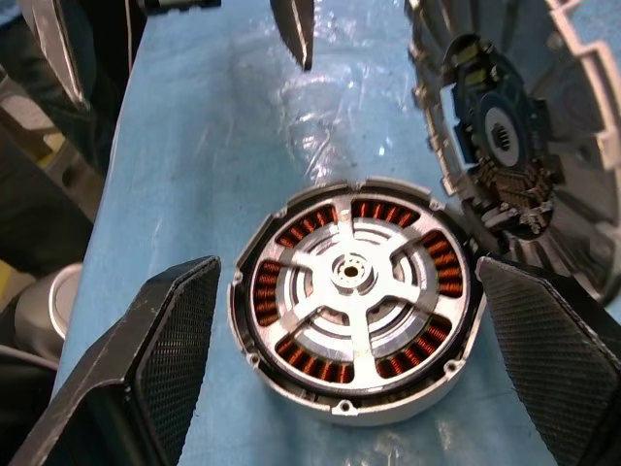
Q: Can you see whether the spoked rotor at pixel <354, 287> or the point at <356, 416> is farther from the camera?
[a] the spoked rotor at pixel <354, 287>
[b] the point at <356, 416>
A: [a]
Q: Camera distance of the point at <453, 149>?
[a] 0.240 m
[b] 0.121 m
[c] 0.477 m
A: [b]
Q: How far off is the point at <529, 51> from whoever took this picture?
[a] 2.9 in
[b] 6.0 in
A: [a]
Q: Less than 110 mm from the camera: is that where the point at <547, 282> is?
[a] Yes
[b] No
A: [a]
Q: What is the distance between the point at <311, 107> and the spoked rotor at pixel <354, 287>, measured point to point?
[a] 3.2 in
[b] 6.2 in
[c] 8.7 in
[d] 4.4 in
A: [b]
